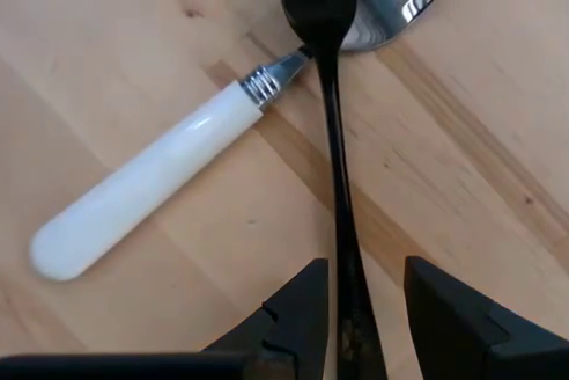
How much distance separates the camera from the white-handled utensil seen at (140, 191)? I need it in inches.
About 4.7 inches
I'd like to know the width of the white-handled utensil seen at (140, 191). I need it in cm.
About 1.6 centimeters
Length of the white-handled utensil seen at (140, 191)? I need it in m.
About 0.110 meters
